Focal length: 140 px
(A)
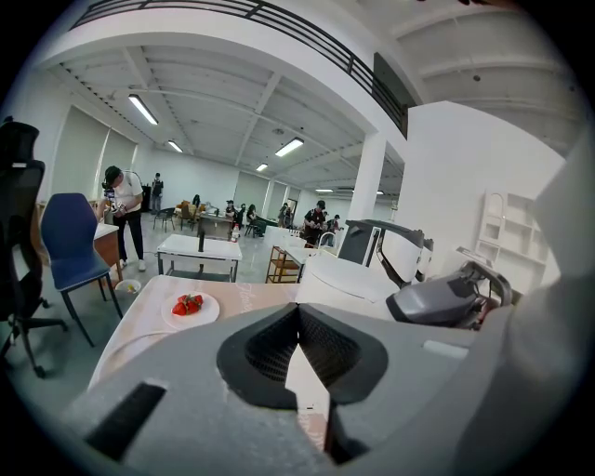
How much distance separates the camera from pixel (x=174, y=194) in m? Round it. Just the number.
4.3
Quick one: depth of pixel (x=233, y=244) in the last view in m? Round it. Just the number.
1.4
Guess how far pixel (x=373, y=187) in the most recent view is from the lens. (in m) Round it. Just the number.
1.7
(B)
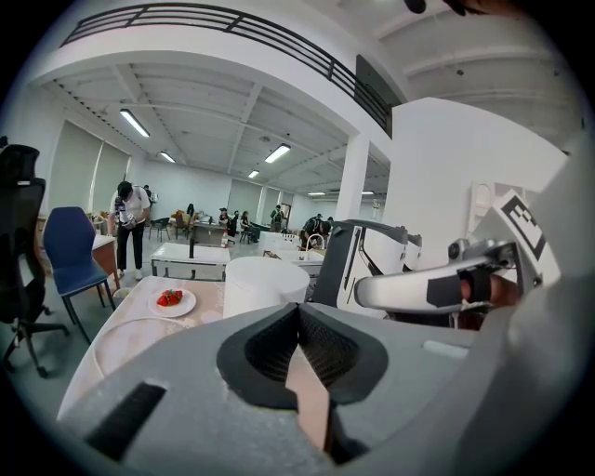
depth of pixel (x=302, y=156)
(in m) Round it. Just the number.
3.5
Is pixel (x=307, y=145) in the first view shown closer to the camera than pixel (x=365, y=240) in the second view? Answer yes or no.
no
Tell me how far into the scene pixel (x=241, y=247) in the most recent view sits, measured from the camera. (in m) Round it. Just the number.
4.3
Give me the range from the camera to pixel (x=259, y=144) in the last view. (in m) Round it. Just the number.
3.1
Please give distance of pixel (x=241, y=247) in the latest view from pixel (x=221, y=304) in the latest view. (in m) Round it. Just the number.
4.2
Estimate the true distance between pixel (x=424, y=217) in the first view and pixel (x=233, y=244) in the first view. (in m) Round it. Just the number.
2.7
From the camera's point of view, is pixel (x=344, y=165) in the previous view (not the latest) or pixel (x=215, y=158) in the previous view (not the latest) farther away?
pixel (x=215, y=158) in the previous view (not the latest)
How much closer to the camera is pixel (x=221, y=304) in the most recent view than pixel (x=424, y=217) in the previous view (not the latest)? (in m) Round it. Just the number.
1.3
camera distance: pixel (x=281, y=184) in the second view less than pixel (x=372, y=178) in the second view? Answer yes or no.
no
